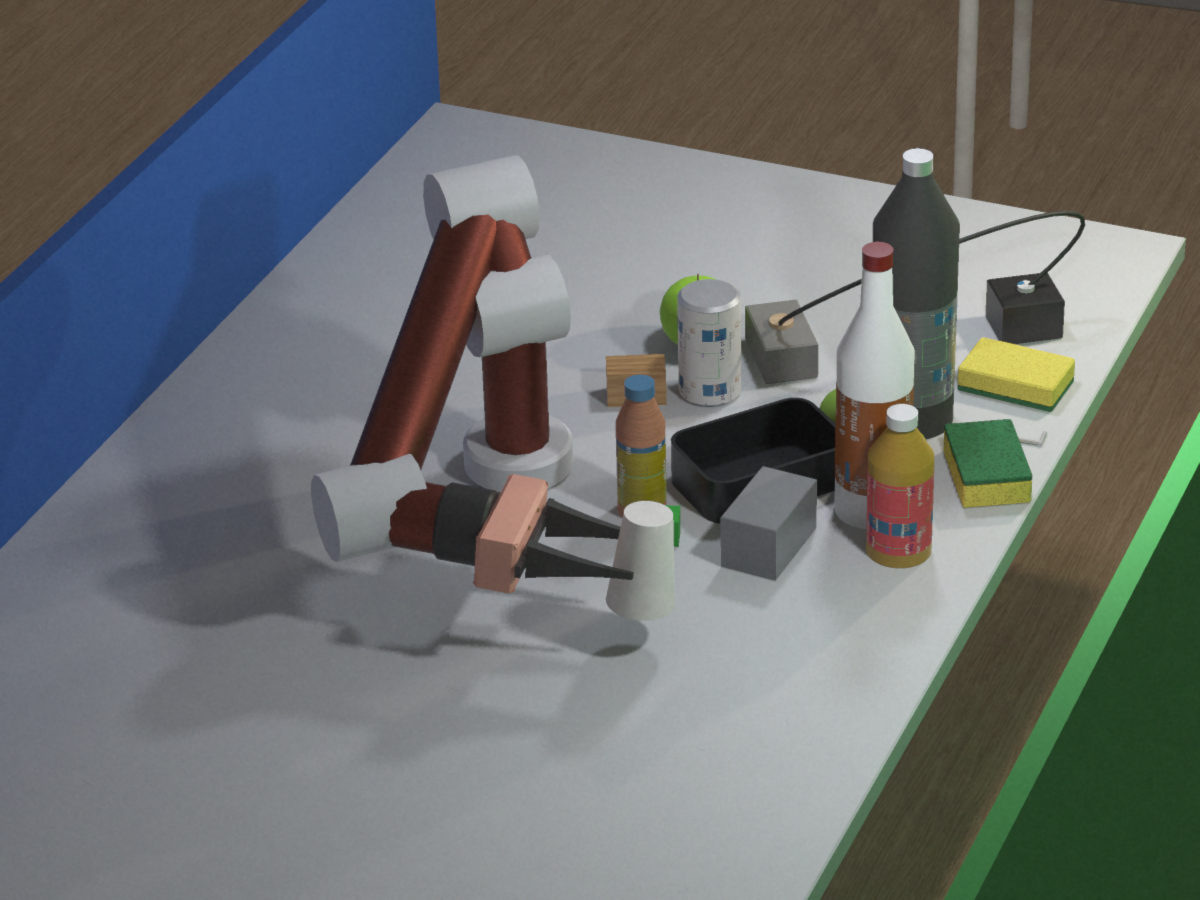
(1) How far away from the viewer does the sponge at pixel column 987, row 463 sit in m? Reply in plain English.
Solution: Approximately 3.62 m.
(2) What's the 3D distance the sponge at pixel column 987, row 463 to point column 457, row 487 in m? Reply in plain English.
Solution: My estimate is 0.57 m.
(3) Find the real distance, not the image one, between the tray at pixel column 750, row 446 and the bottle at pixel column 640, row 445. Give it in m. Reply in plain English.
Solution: About 0.19 m.
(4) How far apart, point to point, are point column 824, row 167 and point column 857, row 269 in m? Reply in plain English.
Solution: Around 1.58 m.
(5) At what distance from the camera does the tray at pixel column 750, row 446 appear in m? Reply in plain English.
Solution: 3.70 m, roughly.
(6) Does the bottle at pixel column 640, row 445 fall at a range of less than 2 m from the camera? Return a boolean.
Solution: False
